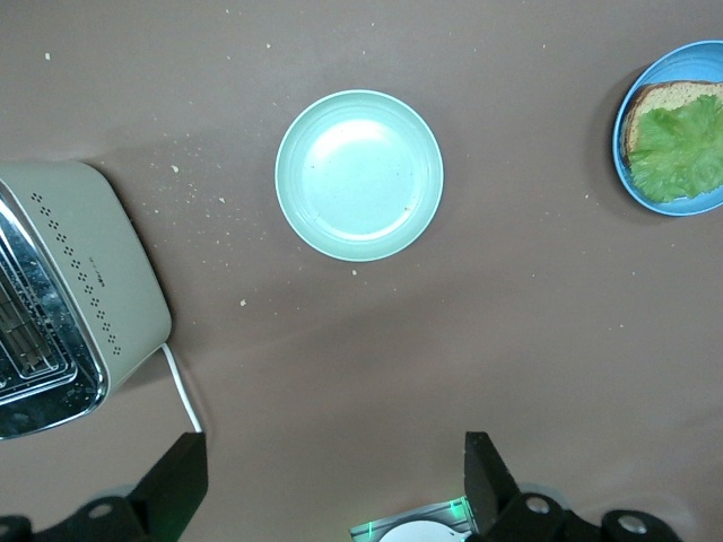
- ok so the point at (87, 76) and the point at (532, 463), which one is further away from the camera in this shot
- The point at (532, 463).
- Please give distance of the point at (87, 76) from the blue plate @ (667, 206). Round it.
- 28 inches.
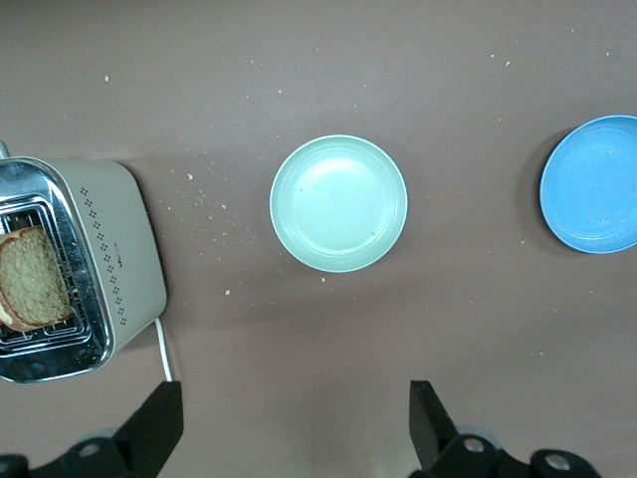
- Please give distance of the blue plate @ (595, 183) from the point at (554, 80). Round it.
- 6 inches.
